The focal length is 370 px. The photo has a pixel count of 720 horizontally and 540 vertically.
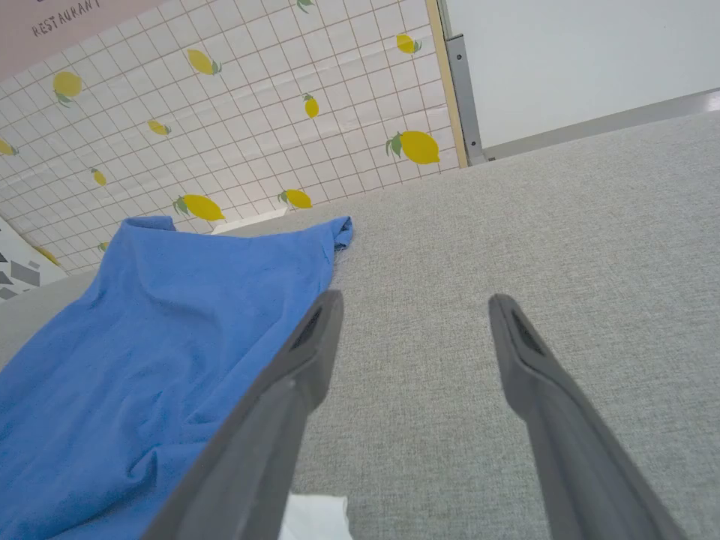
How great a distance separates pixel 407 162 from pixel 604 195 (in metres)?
0.673

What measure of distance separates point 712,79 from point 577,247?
1107mm

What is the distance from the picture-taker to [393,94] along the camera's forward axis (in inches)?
31.16

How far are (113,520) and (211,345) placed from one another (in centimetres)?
10.8

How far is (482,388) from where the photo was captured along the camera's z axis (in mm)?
171

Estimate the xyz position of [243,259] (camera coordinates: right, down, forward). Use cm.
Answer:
(-10.2, -1.0, 34.0)

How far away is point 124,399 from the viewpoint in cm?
25.0

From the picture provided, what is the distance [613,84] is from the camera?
87.6 cm

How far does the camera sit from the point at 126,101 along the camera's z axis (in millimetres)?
868

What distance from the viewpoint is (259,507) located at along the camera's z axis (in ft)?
0.196

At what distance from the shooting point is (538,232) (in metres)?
0.241

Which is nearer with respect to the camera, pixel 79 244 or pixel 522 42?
pixel 522 42

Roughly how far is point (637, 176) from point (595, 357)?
7.04 inches

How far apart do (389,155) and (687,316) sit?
78.7 centimetres

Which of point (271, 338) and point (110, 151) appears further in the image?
point (110, 151)

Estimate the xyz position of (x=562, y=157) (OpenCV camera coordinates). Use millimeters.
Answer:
(188, -104, 321)

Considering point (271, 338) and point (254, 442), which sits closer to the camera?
point (254, 442)

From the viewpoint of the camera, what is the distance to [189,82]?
826 millimetres

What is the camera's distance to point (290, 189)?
0.974m

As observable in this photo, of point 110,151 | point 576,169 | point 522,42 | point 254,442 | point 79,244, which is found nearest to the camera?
point 254,442

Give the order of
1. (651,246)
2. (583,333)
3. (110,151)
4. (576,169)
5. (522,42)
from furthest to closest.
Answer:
(110,151)
(522,42)
(576,169)
(651,246)
(583,333)

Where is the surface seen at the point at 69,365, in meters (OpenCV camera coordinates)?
(-0.232, 0.077, 0.315)

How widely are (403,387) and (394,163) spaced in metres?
0.775
